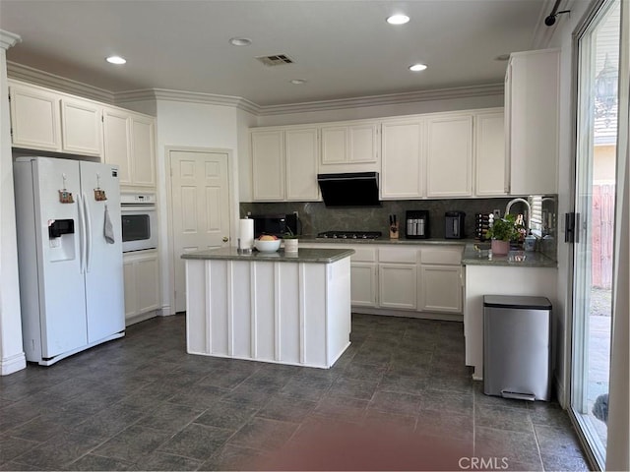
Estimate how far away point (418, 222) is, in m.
5.184
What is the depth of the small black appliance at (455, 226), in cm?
501.2
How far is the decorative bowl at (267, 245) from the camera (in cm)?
375.8
